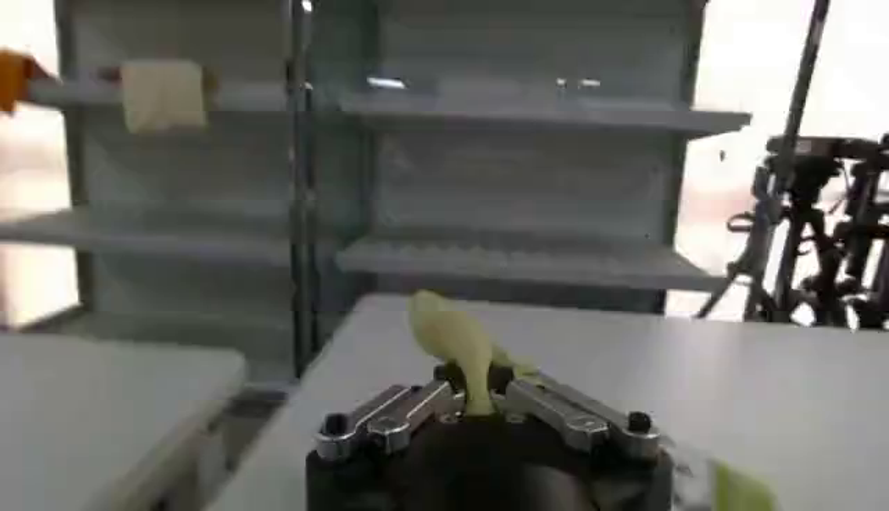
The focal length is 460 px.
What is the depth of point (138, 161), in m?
1.46
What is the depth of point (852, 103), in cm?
148.1
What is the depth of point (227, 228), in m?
1.28
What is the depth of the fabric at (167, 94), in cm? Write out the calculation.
True size: about 19.2 cm
Opposite edges: (122, 98), (203, 91)
Apparent size = sqrt((203 - 122)^2 + (98 - 91)^2) = 81 px
Depth = focal length * true size / apparent size = 460 * 19.2 / 81 = 109.0 cm
